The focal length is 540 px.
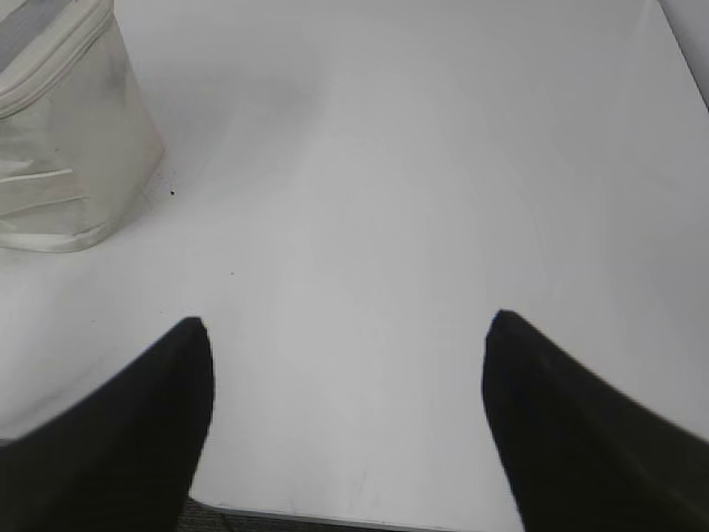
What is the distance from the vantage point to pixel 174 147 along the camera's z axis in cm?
48.0

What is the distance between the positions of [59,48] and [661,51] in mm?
562

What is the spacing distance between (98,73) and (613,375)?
384mm

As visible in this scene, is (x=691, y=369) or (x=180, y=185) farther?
(x=180, y=185)

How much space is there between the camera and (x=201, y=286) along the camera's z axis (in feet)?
1.29

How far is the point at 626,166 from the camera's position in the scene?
1.546ft

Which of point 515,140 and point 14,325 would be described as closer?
point 14,325

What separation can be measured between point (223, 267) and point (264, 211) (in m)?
0.06

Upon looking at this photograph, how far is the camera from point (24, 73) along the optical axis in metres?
0.30

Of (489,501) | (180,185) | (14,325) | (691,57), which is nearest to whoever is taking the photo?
(489,501)

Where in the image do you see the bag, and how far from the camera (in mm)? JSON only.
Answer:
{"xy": [62, 143], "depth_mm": 338}

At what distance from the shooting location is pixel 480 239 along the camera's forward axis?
42.2 centimetres

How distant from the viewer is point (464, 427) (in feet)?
1.09

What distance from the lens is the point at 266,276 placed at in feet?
1.31

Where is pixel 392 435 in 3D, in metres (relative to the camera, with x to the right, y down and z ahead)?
(0.022, 0.115, 0.331)

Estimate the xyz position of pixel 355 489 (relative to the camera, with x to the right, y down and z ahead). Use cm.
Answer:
(-0.1, 13.9, 31.2)

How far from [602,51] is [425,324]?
38.5cm

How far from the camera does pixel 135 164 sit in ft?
1.39
